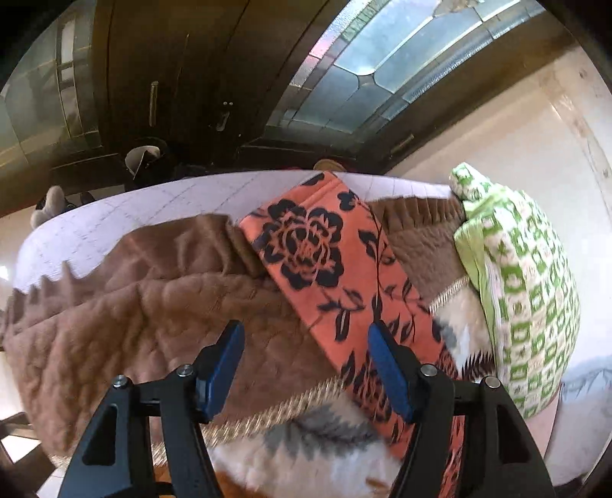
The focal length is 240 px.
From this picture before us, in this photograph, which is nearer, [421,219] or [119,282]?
[119,282]

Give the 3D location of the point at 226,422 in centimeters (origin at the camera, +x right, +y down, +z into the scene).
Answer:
(-4.8, 9.6, 11.3)

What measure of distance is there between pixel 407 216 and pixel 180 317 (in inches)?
9.96

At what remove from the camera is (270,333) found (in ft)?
0.473

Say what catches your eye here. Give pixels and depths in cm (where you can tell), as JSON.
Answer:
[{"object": "brown quilted blanket", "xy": [134, 306], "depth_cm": 10.1}, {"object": "dark wardrobe", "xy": [172, 76]}, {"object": "green-and-white patterned pillow", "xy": [528, 287]}]

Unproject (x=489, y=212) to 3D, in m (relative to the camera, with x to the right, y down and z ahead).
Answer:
(0.261, -0.073, 0.252)

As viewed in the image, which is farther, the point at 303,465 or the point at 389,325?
the point at 389,325

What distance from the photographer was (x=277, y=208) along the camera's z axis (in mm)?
159

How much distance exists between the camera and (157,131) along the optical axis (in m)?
0.382

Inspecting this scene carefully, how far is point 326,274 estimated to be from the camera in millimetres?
171

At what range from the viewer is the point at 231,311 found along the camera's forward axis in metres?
0.131

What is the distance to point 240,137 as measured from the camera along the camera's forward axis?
0.522 metres

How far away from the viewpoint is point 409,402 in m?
0.061

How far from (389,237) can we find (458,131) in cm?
80.0

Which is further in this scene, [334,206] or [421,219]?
[421,219]

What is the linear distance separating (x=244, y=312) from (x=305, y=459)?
0.123m

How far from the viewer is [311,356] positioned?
0.156 metres

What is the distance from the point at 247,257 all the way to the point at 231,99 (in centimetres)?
44.7
